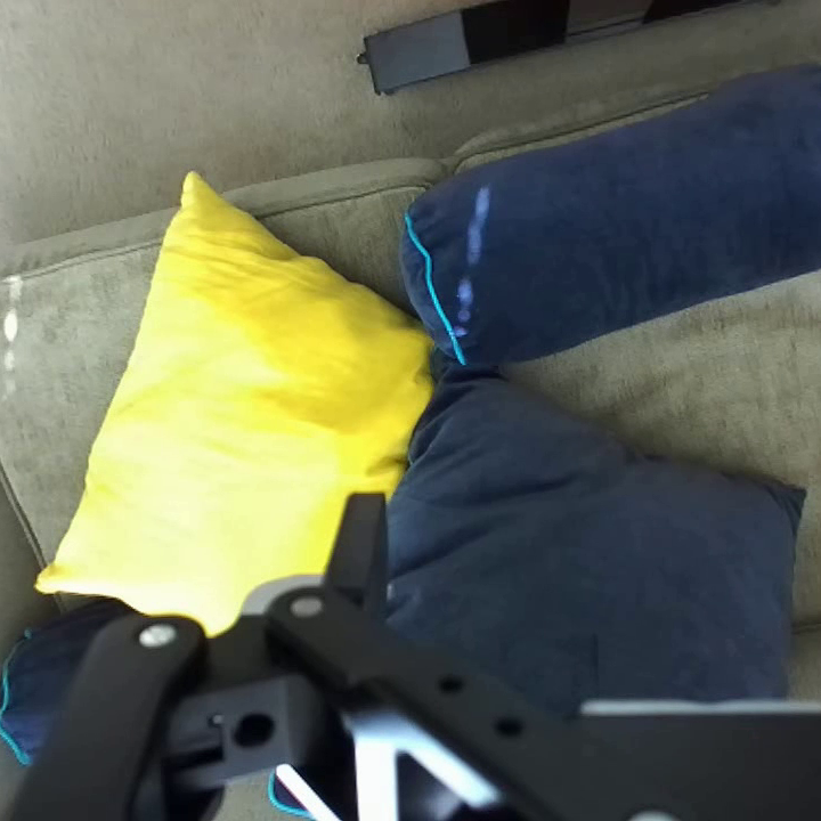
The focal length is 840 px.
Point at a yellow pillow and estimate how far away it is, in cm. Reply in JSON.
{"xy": [273, 395], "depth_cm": 73.6}
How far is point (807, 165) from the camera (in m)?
0.645
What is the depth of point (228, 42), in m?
1.219
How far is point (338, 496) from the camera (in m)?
0.735
